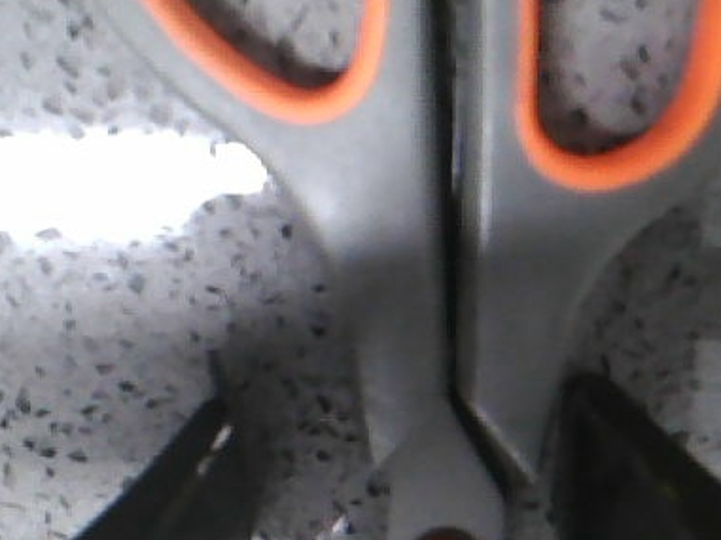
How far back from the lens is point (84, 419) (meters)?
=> Around 0.125 meters.
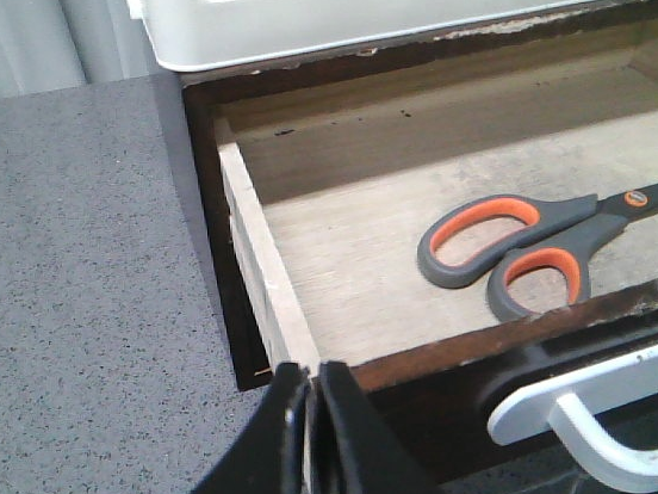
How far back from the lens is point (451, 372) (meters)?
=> Around 0.165 meters.
